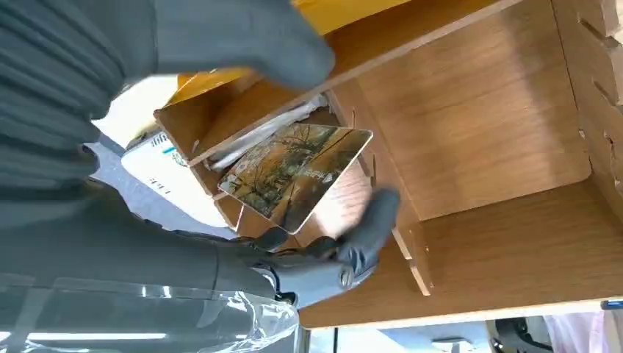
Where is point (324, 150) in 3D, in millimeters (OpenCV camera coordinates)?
(5, -13, 142)

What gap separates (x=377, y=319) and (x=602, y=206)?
5.41 inches

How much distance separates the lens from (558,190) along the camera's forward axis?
186mm

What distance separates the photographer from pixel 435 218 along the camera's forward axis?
22.4cm

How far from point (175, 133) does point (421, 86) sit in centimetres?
14.1

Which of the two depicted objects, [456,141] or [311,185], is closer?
[311,185]

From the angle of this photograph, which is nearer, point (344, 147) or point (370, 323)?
point (344, 147)

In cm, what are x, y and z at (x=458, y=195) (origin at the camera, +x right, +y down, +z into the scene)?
(9.6, 1.1, 20.9)

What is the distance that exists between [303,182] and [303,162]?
0.014 m

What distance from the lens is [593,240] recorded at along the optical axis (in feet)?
0.517

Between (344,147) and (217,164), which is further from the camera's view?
(217,164)

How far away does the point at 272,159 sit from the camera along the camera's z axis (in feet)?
0.538

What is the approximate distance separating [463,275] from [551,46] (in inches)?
4.99

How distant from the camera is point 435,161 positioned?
0.655ft

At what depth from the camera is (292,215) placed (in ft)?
0.409

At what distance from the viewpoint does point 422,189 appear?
213 millimetres

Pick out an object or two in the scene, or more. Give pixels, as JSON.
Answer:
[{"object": "compartmented wooden box", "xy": [508, 132]}]

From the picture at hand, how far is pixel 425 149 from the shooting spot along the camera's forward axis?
19.7cm
